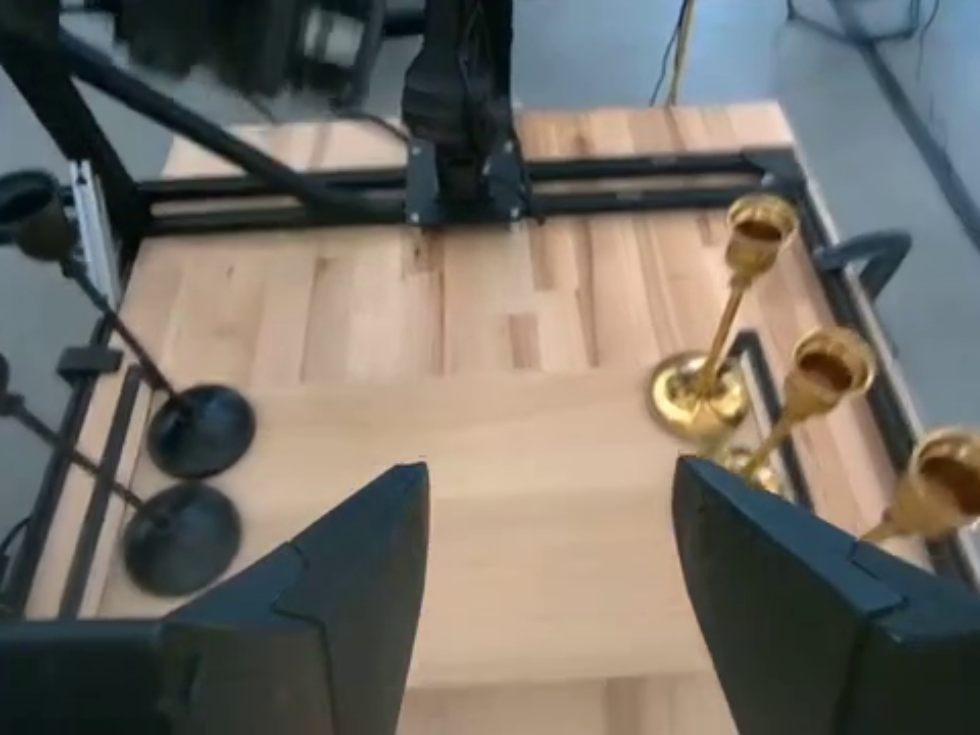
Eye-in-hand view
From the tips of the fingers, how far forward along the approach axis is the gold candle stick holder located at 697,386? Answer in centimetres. 30.2cm
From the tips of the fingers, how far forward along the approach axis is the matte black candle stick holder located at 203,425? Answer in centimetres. 28.5cm
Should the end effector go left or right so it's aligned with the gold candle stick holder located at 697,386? Right
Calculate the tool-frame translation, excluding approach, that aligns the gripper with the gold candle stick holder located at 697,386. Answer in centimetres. 12.0cm right, then 10.5cm down
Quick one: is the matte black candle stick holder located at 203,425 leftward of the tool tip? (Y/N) Y
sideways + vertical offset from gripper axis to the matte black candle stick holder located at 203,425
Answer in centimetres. 19.8cm left, then 12.5cm down
